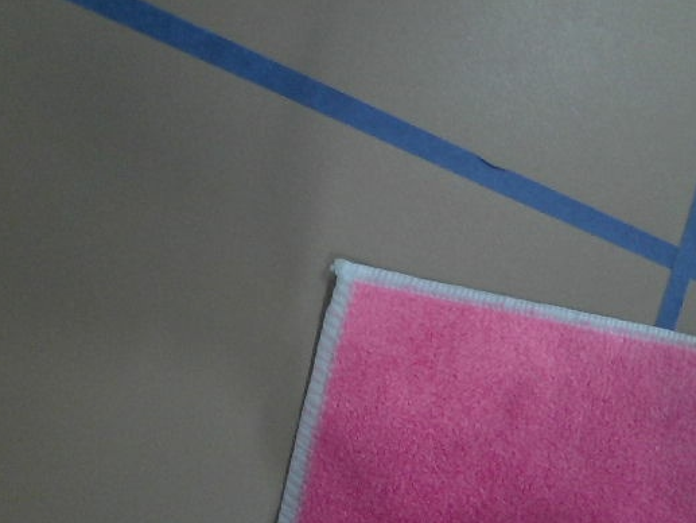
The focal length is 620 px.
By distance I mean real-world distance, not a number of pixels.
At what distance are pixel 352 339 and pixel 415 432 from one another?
4.3 centimetres

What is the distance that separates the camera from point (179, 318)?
215 millimetres

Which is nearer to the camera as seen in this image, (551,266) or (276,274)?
(276,274)

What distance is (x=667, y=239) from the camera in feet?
0.84

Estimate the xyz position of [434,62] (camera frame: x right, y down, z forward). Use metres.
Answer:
(0.032, -0.074, 0.234)

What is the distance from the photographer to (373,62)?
229mm

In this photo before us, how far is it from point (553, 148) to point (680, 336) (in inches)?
3.84

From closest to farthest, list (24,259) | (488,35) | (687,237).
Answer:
1. (24,259)
2. (488,35)
3. (687,237)

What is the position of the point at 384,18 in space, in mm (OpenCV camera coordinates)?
(13, -88, 229)

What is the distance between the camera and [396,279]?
23.0 centimetres

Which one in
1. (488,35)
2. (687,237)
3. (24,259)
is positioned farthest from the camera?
(687,237)

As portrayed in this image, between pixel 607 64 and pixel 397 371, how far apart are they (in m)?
0.15

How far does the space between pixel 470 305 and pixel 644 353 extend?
8.1 centimetres

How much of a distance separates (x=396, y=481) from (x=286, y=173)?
0.12 m

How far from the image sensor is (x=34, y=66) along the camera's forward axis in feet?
0.67

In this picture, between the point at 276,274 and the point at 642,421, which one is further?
the point at 642,421

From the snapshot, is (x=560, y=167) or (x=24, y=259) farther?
(x=560, y=167)

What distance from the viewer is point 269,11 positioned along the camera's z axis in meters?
0.22

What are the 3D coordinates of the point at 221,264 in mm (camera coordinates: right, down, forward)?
(-44, 1, 218)

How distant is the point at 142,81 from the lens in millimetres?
212

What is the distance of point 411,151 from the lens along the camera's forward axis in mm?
232

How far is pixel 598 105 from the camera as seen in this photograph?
24.9 centimetres

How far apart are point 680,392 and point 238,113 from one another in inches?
8.27
